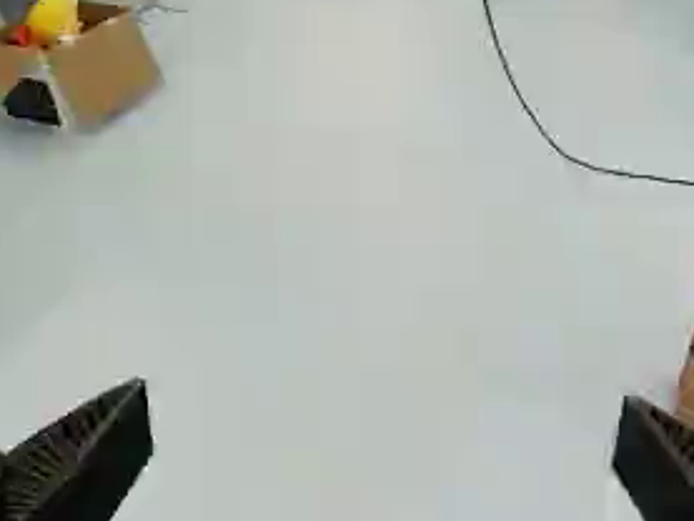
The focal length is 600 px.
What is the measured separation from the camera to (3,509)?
0.125 metres

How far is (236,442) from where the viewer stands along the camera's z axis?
1147 mm

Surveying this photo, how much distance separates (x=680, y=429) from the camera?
15.0 cm

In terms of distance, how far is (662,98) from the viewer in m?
2.272

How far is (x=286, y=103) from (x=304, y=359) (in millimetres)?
1229

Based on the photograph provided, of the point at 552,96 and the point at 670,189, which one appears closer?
the point at 670,189

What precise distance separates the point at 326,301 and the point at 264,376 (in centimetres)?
25.9

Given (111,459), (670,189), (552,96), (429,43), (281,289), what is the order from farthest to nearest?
(429,43), (552,96), (670,189), (281,289), (111,459)

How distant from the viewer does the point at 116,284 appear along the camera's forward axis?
148.7 centimetres

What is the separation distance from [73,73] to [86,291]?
0.857 m

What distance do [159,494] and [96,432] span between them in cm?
102.1

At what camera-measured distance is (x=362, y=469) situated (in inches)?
43.38

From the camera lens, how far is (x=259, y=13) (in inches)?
117.55

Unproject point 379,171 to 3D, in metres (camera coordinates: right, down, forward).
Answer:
(0.107, -0.283, 1.894)

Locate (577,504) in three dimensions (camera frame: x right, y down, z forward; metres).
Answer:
(0.415, 0.438, 1.041)

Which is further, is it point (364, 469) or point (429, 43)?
point (429, 43)

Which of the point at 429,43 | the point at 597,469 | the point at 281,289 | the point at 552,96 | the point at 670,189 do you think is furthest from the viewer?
the point at 429,43

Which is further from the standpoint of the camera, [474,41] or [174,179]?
[474,41]

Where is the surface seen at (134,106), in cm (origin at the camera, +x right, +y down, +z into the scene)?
(-76.3, -55.7, 220.6)

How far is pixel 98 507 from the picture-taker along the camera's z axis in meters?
0.154

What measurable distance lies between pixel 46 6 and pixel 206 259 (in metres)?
0.999

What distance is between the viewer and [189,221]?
1.685m

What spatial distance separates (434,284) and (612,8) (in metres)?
2.433
